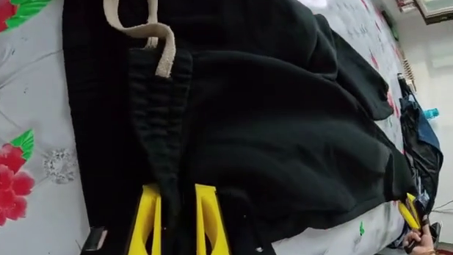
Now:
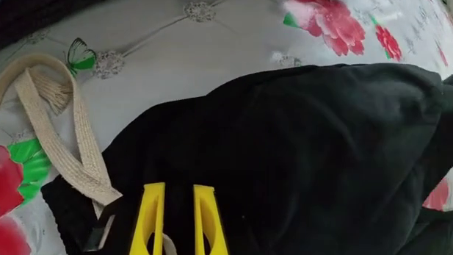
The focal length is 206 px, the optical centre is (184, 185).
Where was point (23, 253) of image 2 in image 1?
out of view
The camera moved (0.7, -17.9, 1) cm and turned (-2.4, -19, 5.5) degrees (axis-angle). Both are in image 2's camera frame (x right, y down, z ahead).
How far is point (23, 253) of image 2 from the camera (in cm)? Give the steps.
In image 1: out of view, so can't triangulate
Estimated depth ~ 17.9 cm
